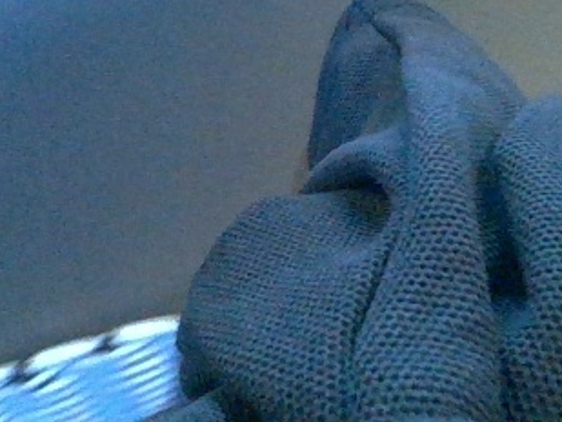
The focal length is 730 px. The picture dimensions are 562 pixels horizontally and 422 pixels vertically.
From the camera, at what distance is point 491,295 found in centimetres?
7.1

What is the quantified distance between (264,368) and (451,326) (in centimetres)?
1.8

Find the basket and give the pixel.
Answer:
(26, 408)

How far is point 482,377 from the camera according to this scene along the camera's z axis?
62 mm

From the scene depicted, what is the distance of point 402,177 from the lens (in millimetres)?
77

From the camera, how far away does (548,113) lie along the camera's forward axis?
0.267 ft

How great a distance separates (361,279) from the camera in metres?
0.07

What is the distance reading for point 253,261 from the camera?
8.0 cm

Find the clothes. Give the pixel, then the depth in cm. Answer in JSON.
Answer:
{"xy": [479, 306], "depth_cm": 6.6}

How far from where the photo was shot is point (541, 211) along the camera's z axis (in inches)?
2.77

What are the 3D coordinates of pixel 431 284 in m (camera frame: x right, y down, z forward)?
(0.014, 0.007, 0.066)

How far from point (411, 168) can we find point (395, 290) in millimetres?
15

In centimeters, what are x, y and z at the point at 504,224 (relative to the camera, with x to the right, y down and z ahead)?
(2.3, 0.1, 7.5)

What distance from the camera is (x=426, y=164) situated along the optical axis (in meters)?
0.07
